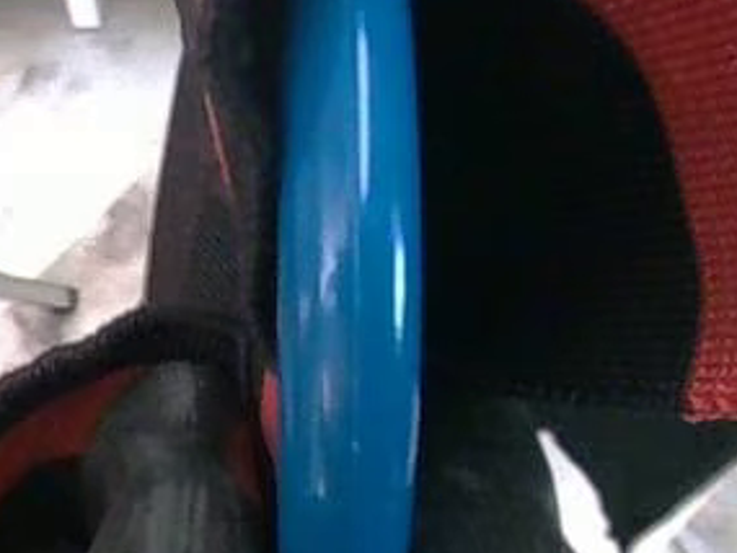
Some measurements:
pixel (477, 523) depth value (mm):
69
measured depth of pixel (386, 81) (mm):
66
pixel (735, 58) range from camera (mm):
67
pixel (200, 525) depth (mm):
65
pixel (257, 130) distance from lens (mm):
69
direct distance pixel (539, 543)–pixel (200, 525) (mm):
22
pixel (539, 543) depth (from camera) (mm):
68
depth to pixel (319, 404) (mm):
63
